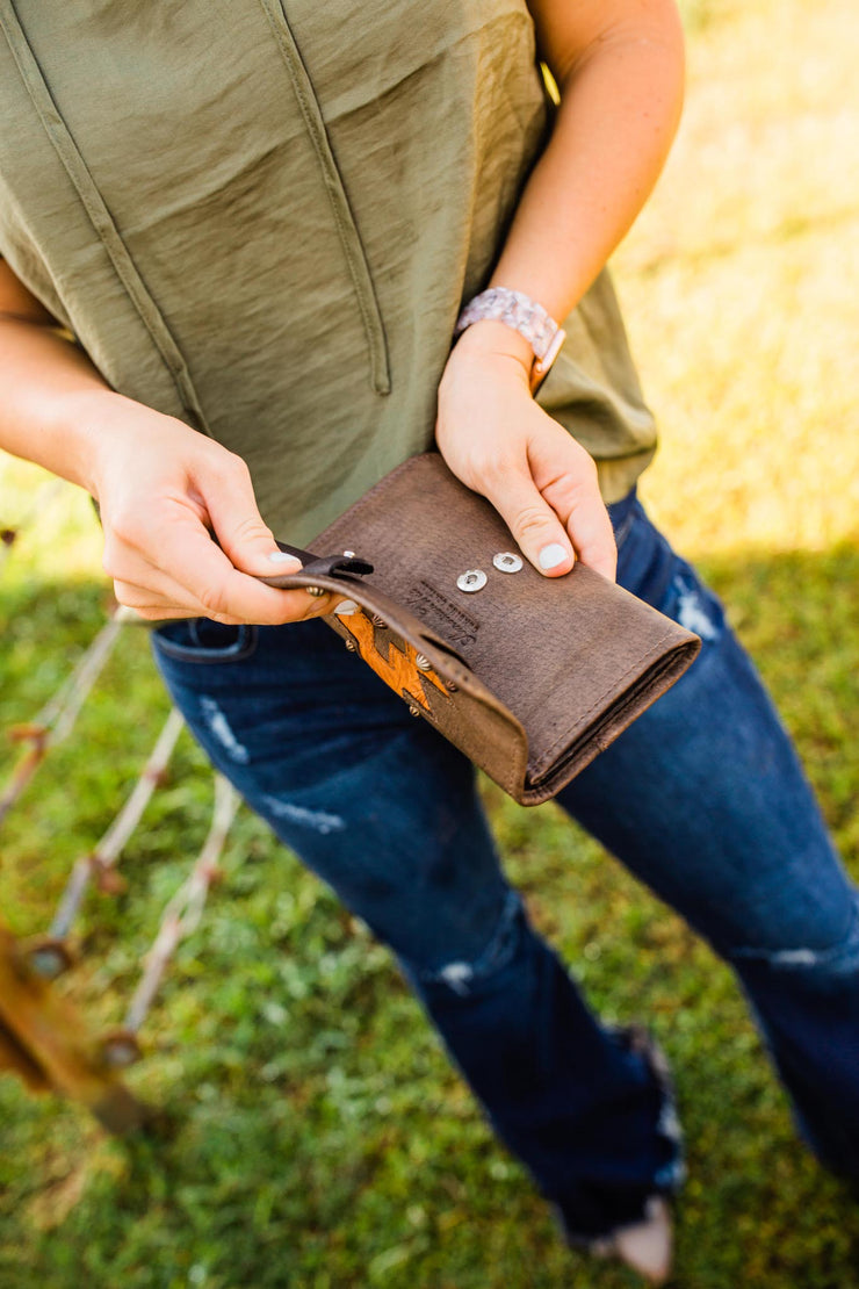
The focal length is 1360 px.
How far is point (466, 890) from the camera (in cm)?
90.1
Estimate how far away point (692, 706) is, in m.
0.796
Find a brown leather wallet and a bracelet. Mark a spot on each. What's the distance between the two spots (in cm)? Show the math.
Brown leather wallet: at (491, 631), depth ~ 68.2 cm
Bracelet: at (519, 321), depth ~ 72.8 cm
Difference across the image ~ 16.7 cm
Depth difference = 72.8 - 68.2 = 4.6 cm
Distance = sqrt(difference across the image**2 + depth difference**2) = sqrt(16.7**2 + 4.6**2) = 17.3 cm
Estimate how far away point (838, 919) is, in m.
0.851
